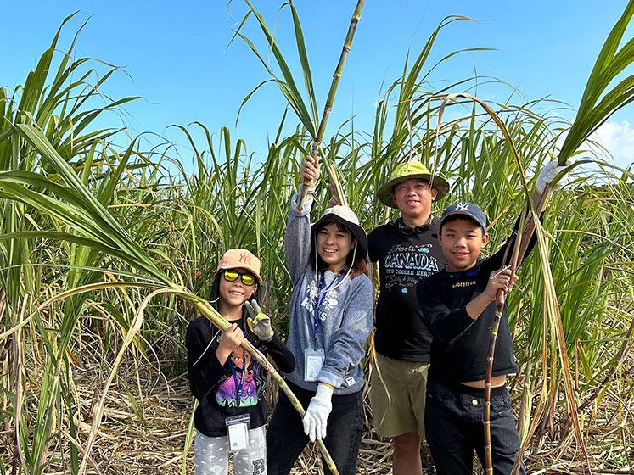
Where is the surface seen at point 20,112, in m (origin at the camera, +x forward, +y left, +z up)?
(1.21, 0.77, 0.33)

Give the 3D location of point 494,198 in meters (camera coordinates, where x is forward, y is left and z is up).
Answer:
(2.16, -0.83, 0.18)

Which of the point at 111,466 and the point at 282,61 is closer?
the point at 282,61

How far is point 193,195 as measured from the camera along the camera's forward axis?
109 inches

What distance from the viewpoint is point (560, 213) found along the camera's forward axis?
213 centimetres

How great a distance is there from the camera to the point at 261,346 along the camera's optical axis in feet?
5.13

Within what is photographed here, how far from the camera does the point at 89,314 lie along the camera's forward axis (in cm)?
273

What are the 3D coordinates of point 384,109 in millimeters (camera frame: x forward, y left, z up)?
(2149, -311, 593)

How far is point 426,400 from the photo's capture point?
1.59 meters

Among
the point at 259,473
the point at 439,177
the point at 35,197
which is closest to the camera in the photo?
the point at 35,197

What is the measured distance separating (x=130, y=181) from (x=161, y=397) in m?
1.44

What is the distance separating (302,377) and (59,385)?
0.76 metres

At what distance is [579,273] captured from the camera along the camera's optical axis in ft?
6.39

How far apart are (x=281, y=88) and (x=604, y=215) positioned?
1.93 meters

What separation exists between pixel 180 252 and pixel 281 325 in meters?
0.66

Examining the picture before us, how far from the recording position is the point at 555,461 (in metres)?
2.04

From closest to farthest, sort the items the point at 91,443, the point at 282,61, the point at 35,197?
the point at 35,197 → the point at 91,443 → the point at 282,61

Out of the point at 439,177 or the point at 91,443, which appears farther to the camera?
the point at 439,177

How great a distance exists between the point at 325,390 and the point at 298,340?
0.28m

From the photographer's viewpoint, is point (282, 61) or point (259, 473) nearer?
point (282, 61)

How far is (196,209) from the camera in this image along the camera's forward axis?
256cm

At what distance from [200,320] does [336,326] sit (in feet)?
1.55

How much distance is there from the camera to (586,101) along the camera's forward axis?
0.78 metres
